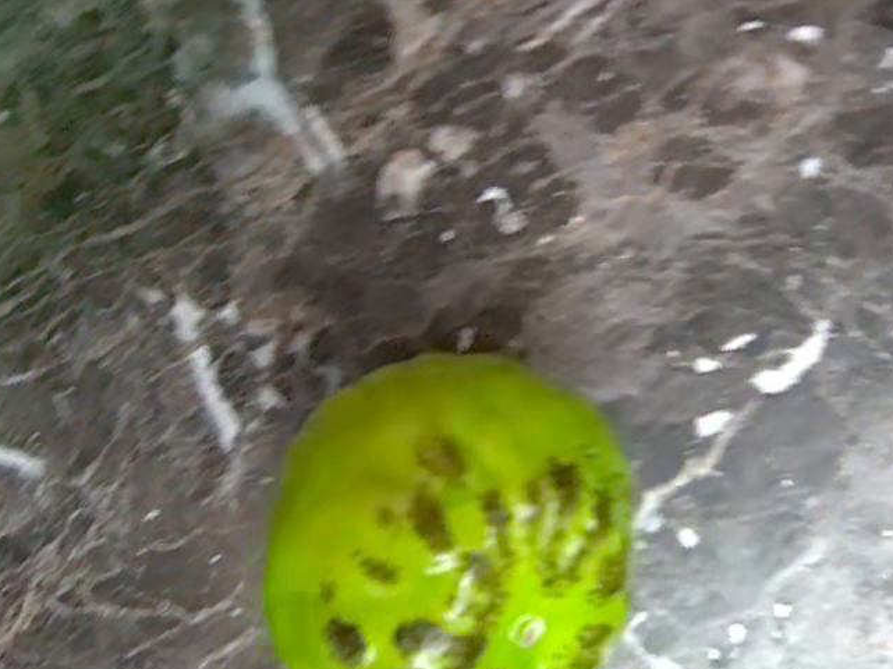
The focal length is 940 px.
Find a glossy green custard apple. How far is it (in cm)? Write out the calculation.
Pixel: (447, 547)
Edge pixels: (269, 547), (626, 562)
Apparent size = sqrt((626 - 269)^2 + (562 - 547)^2) = 357 px
Actual size ≈ 6.6 cm
Depth = focal length * actual size / apparent size = 940 * 6.6 / 357 = 17.4 cm
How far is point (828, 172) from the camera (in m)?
0.220
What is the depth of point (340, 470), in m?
0.170
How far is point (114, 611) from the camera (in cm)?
25.3
